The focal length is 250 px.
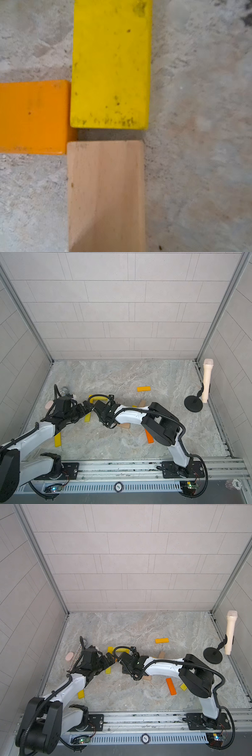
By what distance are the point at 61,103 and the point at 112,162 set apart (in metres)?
0.030

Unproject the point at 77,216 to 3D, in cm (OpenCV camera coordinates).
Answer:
(-1.9, 3.2, 9.1)

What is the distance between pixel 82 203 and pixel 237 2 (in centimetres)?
9.5

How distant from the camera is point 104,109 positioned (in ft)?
0.310

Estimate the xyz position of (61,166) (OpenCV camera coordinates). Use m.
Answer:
(-0.031, 0.018, 0.113)

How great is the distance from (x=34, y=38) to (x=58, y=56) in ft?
0.051

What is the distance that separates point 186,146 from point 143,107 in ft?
0.086

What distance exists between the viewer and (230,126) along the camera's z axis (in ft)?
0.333

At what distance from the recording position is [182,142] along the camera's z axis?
0.343 feet

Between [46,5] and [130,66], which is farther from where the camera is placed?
[46,5]

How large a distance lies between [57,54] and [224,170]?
0.087m

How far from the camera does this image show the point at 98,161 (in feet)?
0.304

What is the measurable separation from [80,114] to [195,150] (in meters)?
0.049

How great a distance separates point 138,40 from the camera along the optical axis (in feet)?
0.307

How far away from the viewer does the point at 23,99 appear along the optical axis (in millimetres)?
100

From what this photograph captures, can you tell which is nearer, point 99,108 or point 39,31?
point 99,108

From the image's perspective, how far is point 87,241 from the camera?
0.296ft

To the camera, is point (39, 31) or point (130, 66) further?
point (39, 31)

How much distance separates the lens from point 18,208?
0.382 feet

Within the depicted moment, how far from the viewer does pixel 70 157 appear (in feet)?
0.308

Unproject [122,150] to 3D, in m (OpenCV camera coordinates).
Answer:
(-0.002, 0.009, 0.092)
